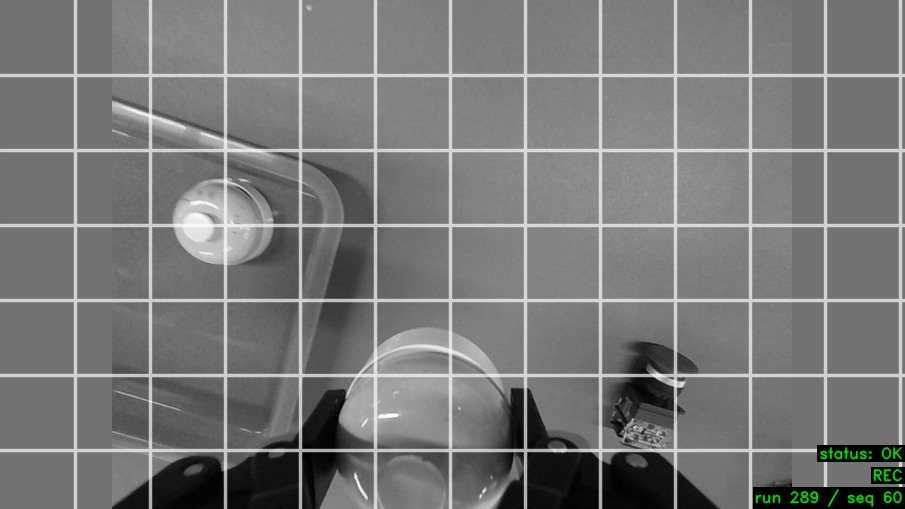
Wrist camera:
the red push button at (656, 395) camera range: 0.31 meters
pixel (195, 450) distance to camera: 0.33 meters
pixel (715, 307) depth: 0.32 meters
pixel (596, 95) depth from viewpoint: 0.29 meters
